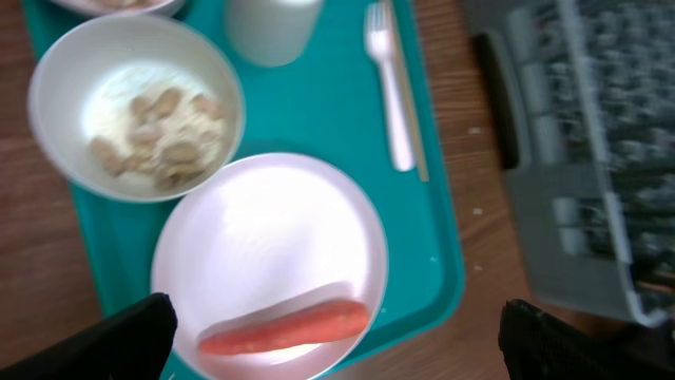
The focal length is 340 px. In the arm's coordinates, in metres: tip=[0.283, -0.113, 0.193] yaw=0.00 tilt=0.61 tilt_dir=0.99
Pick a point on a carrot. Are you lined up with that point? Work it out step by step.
Carrot: at (333, 321)
Where the gripper would land if lowered straight down: (250, 241)
Offset right in the image ≈ 0.065 m
Offset up in the image ≈ -0.064 m
Image right, in the arm's axes = (cos(yaw), sin(yaw)) = (cos(0.00), sin(0.00)) = (1.000, 0.000)
Image up, in the arm's axes = (-sin(yaw), cos(yaw)) = (0.000, 1.000)
Move = offset right · image right + offset up · image up = 0.065 · (1.000, 0.000) + (-0.064) · (0.000, 1.000) = (0.065, -0.064) m
New position = tip + move = (0.283, -0.113) + (0.065, -0.064) = (0.348, -0.177) m
Distance to move = √(0.065² + (-0.064)²) = 0.091 m
Lined up (within 0.02 m)? 0.091 ≥ 0.02, so no
